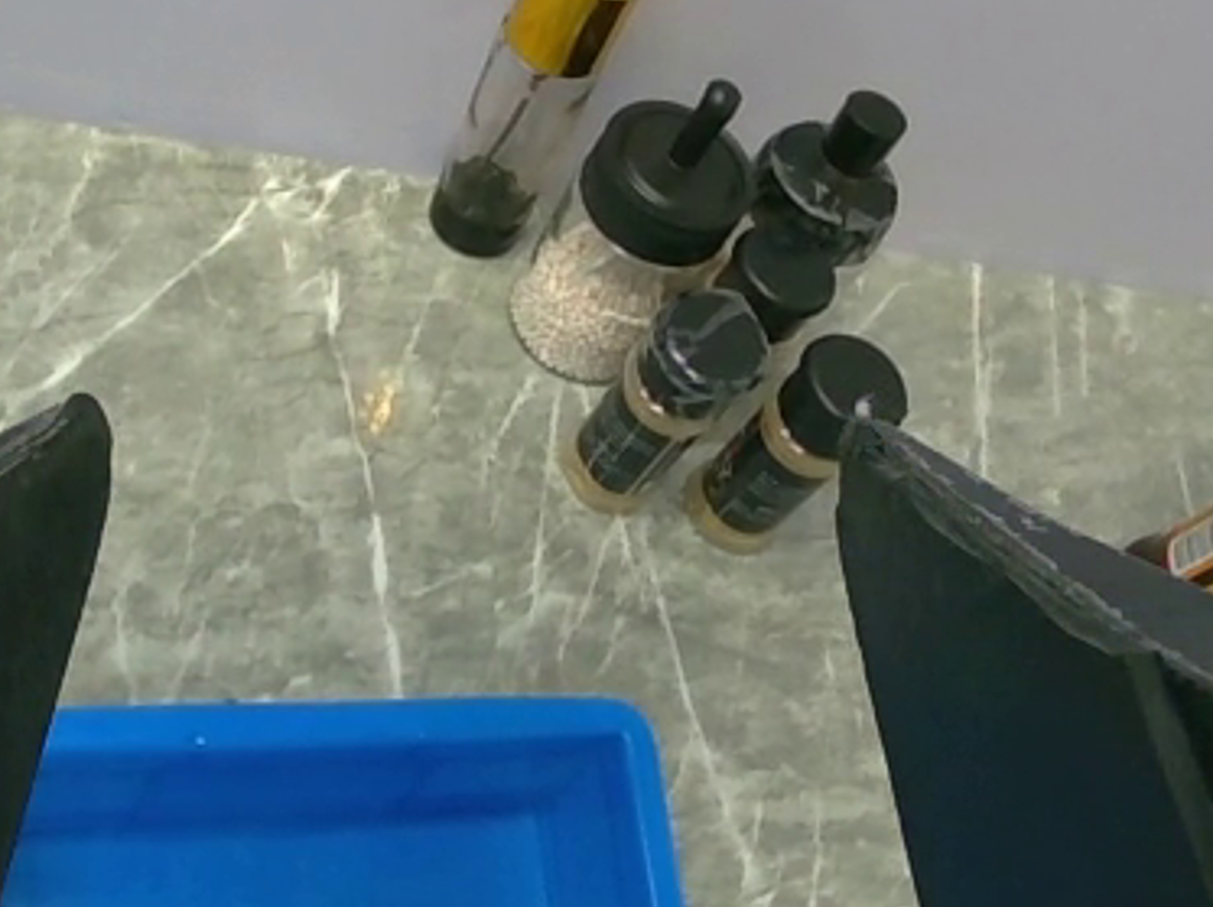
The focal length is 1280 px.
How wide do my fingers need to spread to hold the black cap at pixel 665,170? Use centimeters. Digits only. 6.6
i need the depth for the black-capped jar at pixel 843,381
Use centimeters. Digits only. 43.9
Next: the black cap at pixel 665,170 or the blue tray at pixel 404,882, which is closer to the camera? blue tray
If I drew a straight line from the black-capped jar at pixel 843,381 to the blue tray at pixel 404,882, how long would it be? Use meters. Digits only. 0.218
